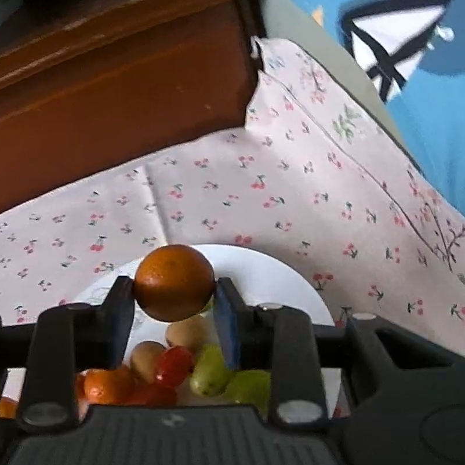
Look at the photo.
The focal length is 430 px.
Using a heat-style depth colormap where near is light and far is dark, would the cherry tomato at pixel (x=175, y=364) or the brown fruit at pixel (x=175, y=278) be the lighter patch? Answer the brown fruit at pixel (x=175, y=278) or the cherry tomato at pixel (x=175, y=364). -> the brown fruit
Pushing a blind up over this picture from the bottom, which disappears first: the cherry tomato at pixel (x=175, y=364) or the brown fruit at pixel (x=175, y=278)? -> the cherry tomato
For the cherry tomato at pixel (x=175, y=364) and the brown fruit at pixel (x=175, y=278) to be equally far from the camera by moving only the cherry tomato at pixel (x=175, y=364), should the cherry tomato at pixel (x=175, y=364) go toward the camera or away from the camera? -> toward the camera
